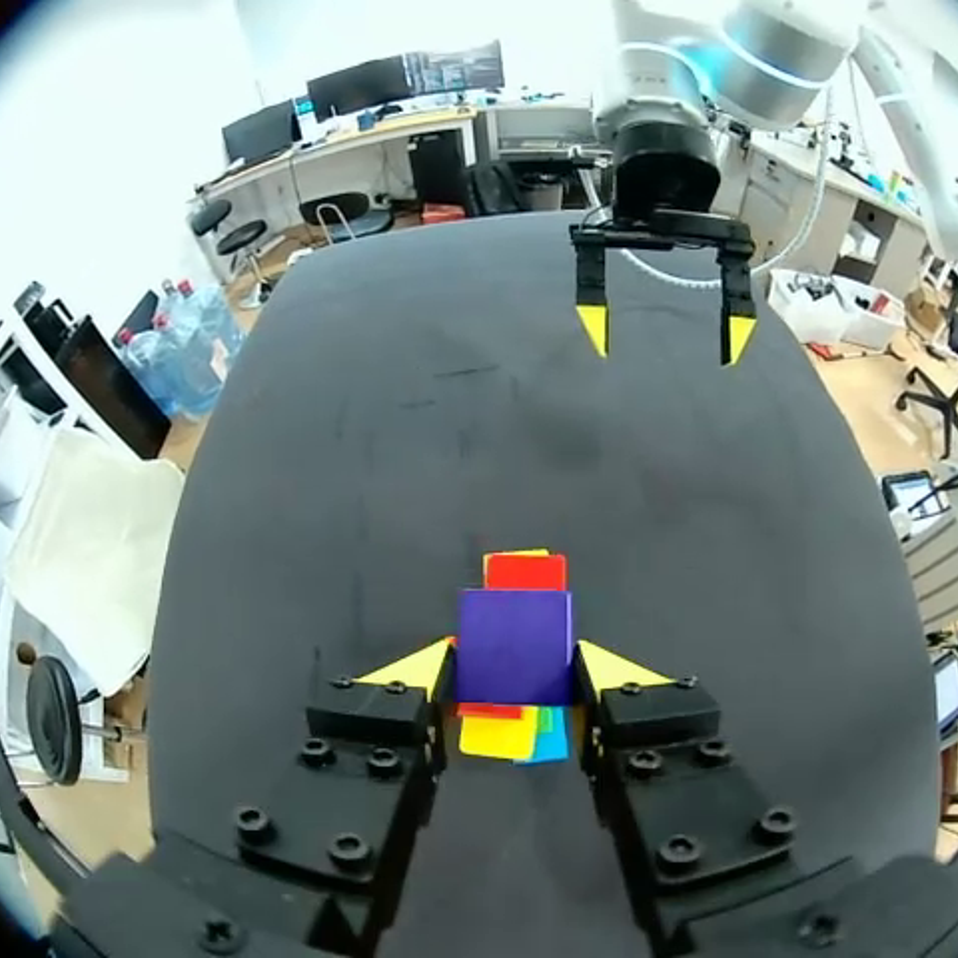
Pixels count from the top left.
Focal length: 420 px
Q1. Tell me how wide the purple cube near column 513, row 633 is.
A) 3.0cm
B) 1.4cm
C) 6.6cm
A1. A) 3.0cm

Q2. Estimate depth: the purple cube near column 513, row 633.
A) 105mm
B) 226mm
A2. A) 105mm

